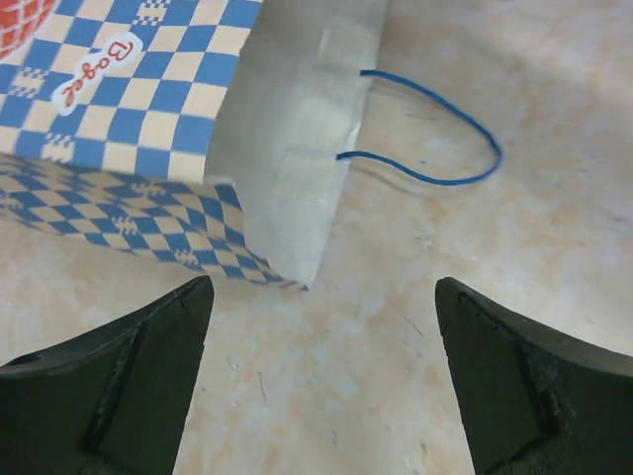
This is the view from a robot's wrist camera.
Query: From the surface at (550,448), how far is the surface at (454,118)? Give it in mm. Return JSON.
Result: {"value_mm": 265}
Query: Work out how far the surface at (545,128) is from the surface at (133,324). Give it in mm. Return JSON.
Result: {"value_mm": 303}
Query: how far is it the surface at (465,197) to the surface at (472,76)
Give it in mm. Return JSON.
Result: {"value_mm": 105}
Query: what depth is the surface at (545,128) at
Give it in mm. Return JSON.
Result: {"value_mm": 284}
